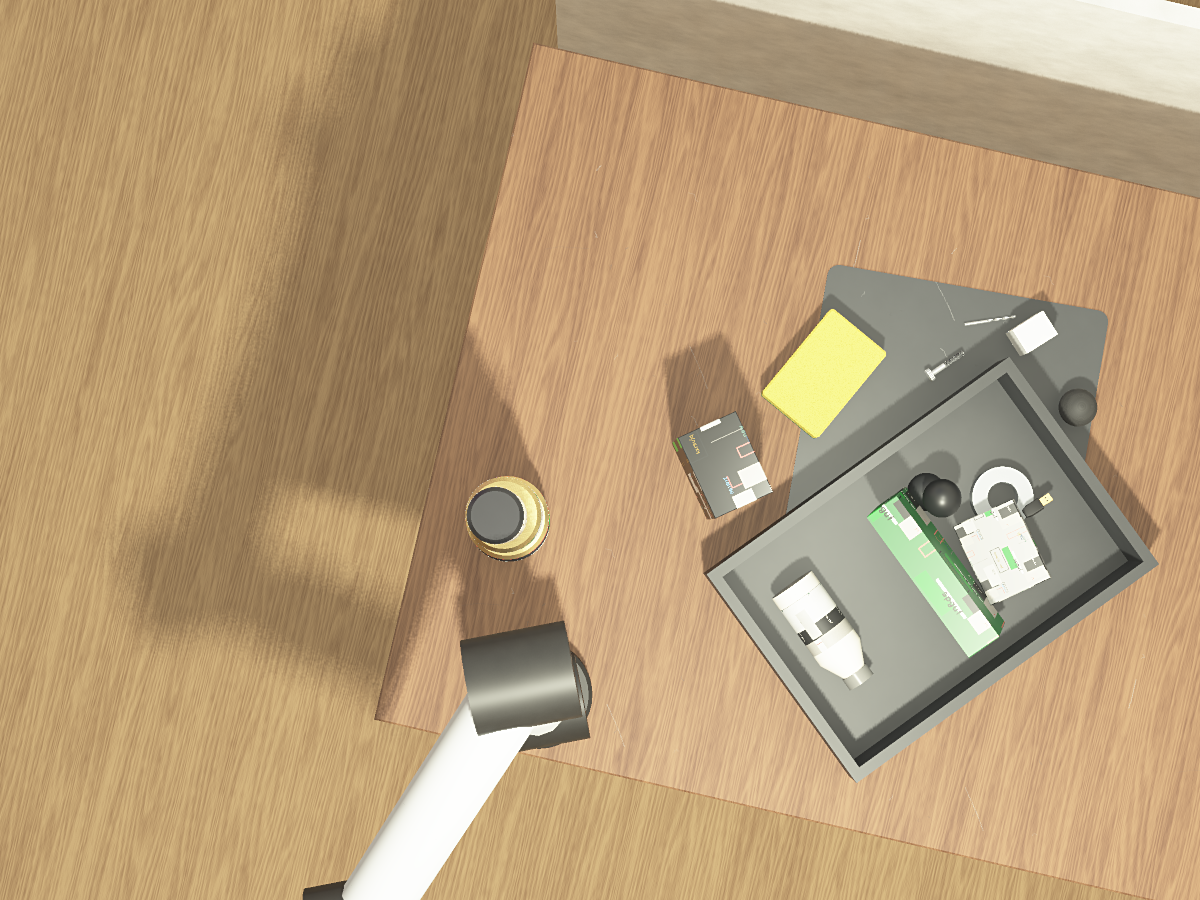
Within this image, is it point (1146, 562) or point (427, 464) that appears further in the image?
point (427, 464)

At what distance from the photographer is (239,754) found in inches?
133.76

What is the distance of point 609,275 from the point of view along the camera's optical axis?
2588mm

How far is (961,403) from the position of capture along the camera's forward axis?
2509mm

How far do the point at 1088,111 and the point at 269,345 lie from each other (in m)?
1.18

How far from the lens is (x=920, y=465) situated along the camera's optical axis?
2.58 metres

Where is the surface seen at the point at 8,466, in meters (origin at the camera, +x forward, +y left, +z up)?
(3.408, 0.818, -0.023)

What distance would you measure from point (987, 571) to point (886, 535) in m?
0.13

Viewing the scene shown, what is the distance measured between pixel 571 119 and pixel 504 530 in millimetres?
538

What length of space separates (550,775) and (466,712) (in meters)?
1.29

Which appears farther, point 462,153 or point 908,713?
point 462,153

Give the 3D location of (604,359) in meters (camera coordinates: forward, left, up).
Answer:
(2.585, -0.005, 0.095)

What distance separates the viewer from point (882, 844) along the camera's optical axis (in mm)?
3400

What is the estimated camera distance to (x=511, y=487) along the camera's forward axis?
7.871 ft

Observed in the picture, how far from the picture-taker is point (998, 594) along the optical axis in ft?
8.28

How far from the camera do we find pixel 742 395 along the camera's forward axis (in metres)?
2.58

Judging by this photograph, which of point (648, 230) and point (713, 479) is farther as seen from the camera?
point (648, 230)
